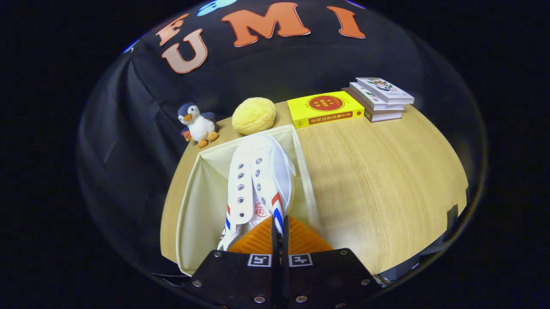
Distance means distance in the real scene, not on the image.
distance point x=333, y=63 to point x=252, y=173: 28 inches
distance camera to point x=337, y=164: 13 inches
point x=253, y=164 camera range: 7 inches
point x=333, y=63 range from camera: 20 inches
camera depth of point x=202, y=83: 23 inches
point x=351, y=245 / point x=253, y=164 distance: 10 inches
